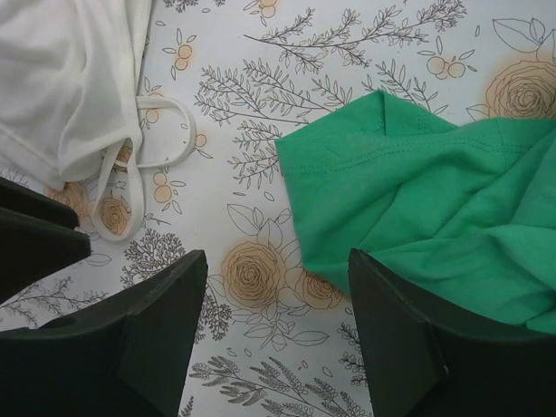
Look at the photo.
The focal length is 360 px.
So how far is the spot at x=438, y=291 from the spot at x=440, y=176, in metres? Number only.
0.06
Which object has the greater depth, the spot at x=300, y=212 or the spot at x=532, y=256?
spot at x=300, y=212
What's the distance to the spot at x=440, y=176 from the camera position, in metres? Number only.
0.17
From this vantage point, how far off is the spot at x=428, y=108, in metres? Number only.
0.19
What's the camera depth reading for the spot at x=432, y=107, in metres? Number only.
0.19
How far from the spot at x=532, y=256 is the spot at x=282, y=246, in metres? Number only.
0.12
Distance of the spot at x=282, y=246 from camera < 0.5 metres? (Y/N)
Y.
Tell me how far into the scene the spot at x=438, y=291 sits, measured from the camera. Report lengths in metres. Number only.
0.16
